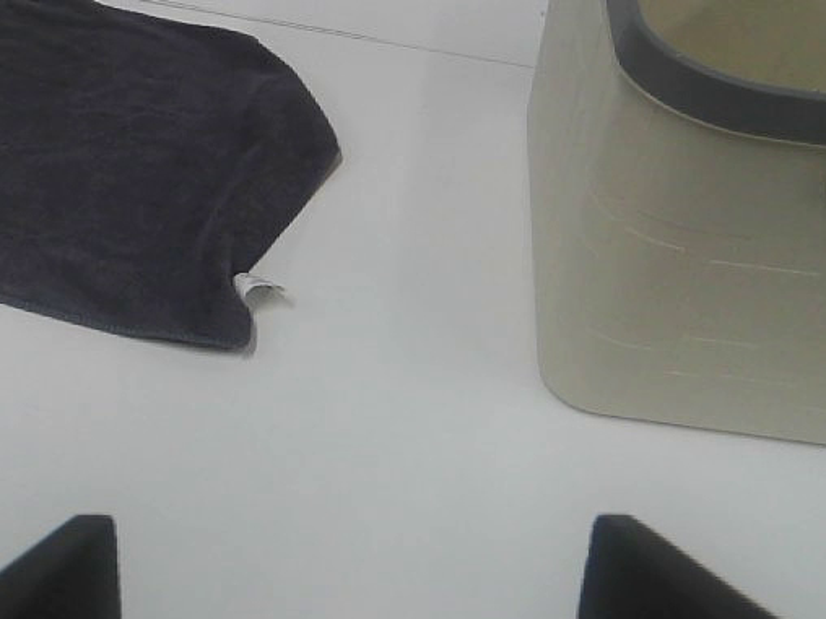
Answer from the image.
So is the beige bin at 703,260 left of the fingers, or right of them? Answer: My answer: right.
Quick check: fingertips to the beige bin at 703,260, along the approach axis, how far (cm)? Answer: Around 23.9 centimetres to go.
